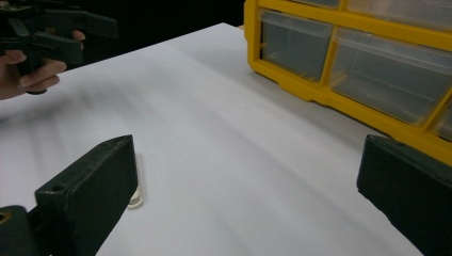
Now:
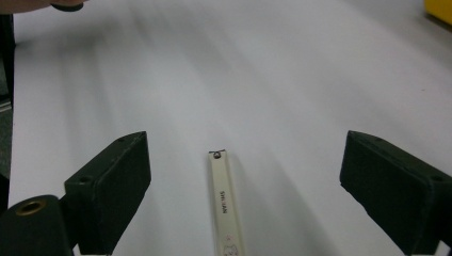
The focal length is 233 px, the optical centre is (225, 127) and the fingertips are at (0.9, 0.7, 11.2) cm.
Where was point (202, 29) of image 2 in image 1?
[126, 95]
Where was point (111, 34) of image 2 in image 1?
[65, 106]
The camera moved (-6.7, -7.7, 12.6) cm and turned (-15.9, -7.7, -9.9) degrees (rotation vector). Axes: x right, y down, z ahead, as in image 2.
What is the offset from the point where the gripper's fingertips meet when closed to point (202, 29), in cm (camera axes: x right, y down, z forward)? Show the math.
In image 1: (126, 95)
Lens distortion: small
With the camera's turn undone = (126, 95) rotated by (15.9, 7.7, 9.9) degrees = (167, 13)
Disparity in x = 167 − 202 = -35 px
Pixels from centre = 167 − 225 = -58 px
Depth = (focal length × move right − pixels from centre × move ahead) / disparity = (233 × (-6.7) − (-58) × 12.6) / (-35) = (-1561.1 − (-730.8)) / (-35) = -830.3 / (-35) = 23.7 cm
Right of the camera = (x − centre x) × depth / focal length = (202 − 225) × 23.7 / 233 = -2.3 cm
Down from the camera = (y − centre y) × depth / focal length = (29 − 127) × 23.7 / 233 = -10.0 cm
From the fingertips = (right, down, depth) − fingertips = (-2.3, -10.0, 23.7) − (0.9, 0.7, 11.2) = (-3.2, -10.7, 12.5) cm
Is that point where the fingertips would close? no
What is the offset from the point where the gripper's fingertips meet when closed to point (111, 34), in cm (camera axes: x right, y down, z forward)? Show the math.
In image 1: (65, 106)
Lens distortion: small
With the camera's turn undone = (65, 106) rotated by (15.9, 7.7, 9.9) degrees = (108, 17)
Disparity in y = 17 − 34 = -17 px
Pixels from centre = 17 − 127 = -110 px
Depth = (focal length × move down − pixels from centre × move ahead) / disparity = (233 × (-7.7) − (-110) × 12.6) / (-17) = (-1794.1 − (-1386)) / (-17) = -408.1 / (-17) = 24.0 cm
Right of the camera ≈ -11.9 cm
Down from the camera ≈ -9.7 cm
From the fingertips = (right, down, depth) − fingertips = (-11.9, -9.7, 24.0) − (0.9, 0.7, 11.2) = (-12.8, -10.4, 12.8) cm
Is that point where the fingertips would close? no
